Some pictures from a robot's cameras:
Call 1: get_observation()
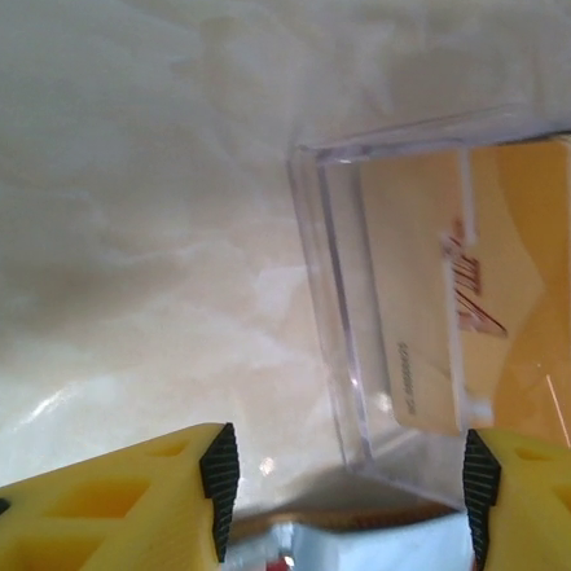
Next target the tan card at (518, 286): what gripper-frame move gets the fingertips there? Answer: Right 4.2 centimetres, up 1.1 centimetres and forward 4.4 centimetres.
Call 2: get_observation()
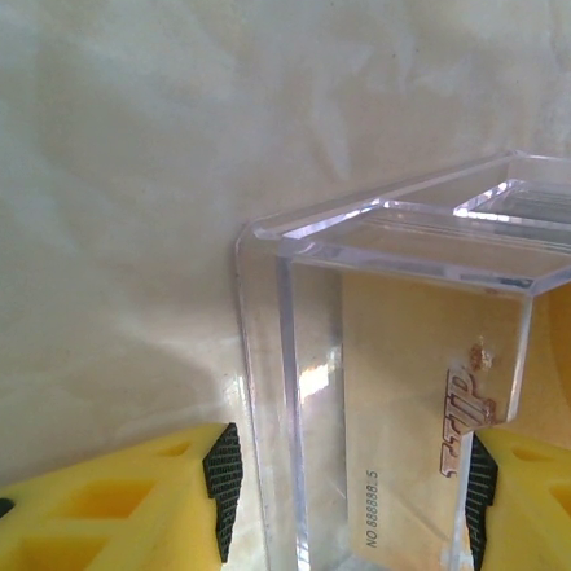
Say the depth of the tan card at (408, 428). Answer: 10.4 centimetres.
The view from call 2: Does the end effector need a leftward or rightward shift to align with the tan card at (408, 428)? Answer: Right.
